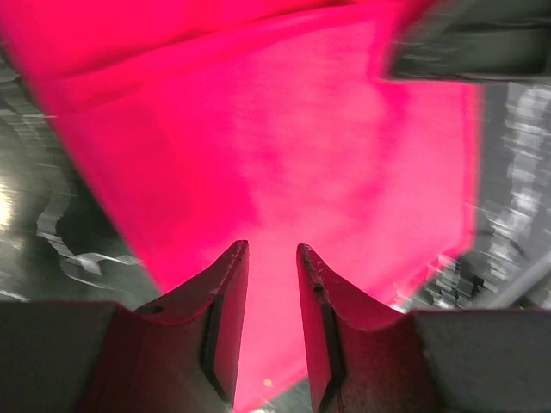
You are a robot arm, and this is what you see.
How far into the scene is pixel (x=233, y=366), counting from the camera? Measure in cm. 11.8 centimeters.
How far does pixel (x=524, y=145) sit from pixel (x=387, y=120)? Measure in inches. 7.5 inches.
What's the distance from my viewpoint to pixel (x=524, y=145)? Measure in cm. 30.4 centimeters.
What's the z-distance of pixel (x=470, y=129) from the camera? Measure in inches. 9.8 inches.
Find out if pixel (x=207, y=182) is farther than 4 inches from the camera Yes.
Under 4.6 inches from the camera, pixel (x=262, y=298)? No.
